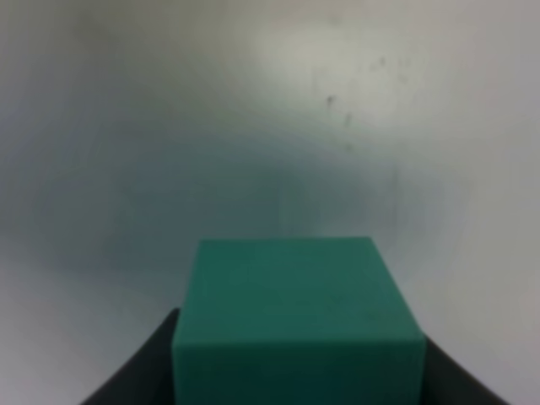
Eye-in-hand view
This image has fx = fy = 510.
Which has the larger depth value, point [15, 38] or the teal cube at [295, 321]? point [15, 38]
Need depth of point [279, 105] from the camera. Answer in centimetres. 14.4
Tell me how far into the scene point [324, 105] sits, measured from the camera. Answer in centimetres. 14.5
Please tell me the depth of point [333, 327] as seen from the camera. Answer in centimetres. 8.5
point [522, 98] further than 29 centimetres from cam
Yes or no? no
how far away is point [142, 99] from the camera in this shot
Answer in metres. 0.141
